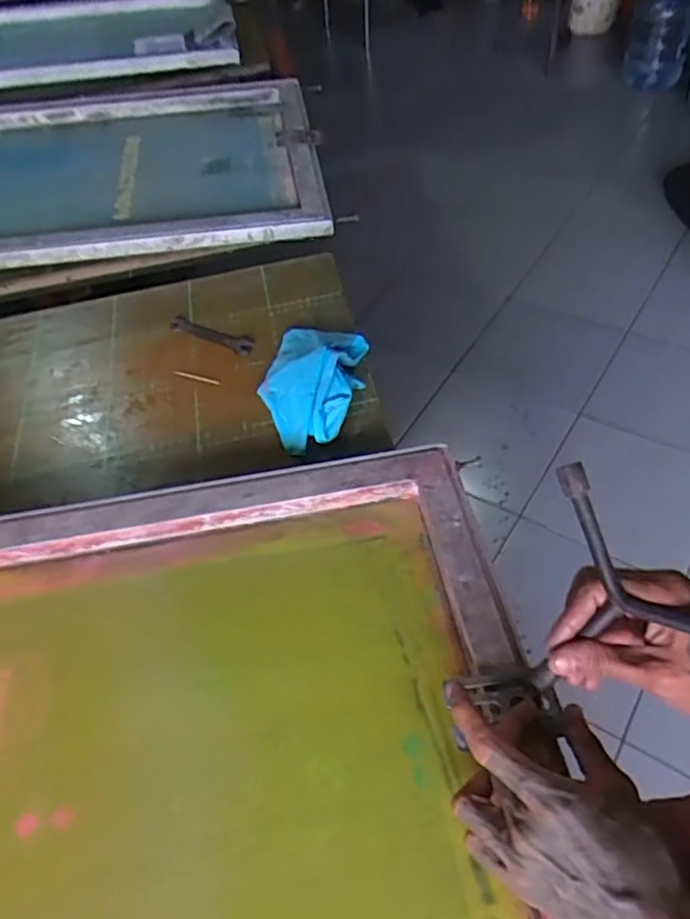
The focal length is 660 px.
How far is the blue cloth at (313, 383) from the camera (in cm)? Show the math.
Opposite edges: (300, 327), (300, 455)
Physical span: about 14.1 cm
Span in the image = 455 - 327 = 128 px
Distance from the camera = focal length * physical span / span in the image = 660 * 14.1 / 128 = 72.7 cm
